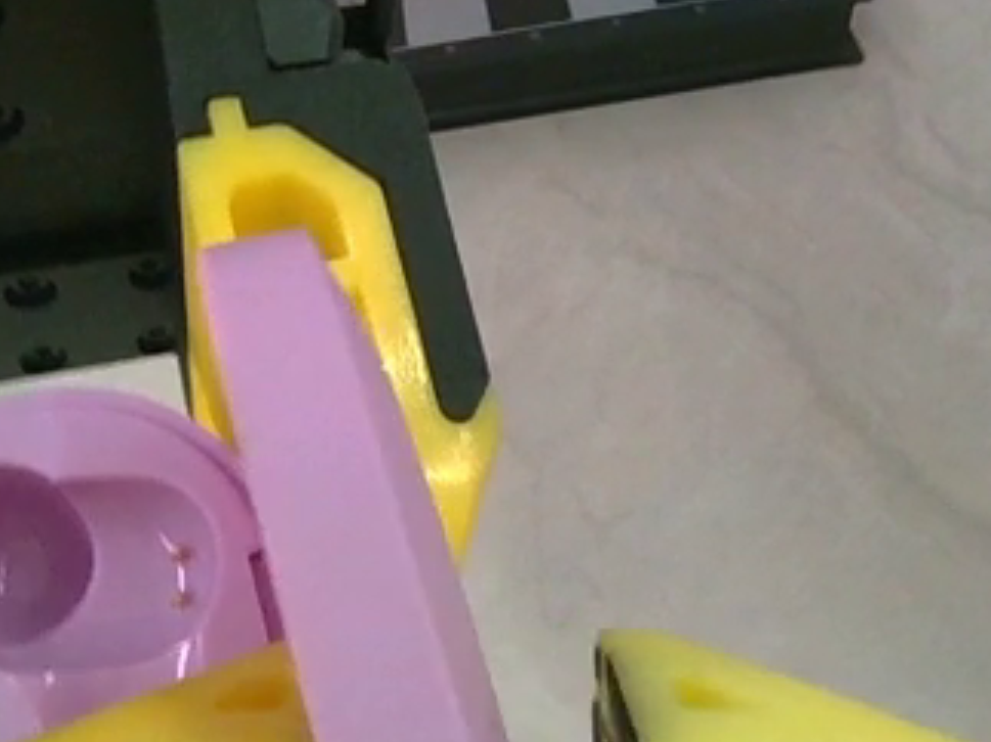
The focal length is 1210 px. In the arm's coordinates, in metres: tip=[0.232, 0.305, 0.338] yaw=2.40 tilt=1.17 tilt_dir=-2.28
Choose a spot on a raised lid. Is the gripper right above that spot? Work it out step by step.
Raised lid: at (372, 639)
Spot straight below the gripper: (483, 694)
Gap right in the image ≈ -0.003 m
Gap up in the image ≈ -0.010 m (measured in the arm's xy plane; from this camera angle, the point appears above the landing spot)
Image right, in the arm's axes = (cos(yaw), sin(yaw)) = (cos(2.40), sin(2.40)) = (-0.737, 0.675)
Image up, in the arm's axes = (-sin(yaw), cos(yaw)) = (-0.675, -0.737)
Move = gap right * image right + gap up * image up = -0.003 * (-0.737, 0.675) + (-0.010) * (-0.675, -0.737) = (0.009, 0.005) m
New position = tip + move = (0.232, 0.305) + (0.009, 0.005) = (0.241, 0.310) m
Distance to move = sqrt(0.009^2 + 0.005^2) = 0.010 m
Lined up (within 0.02 m)? 0.010 < 0.02, so yes
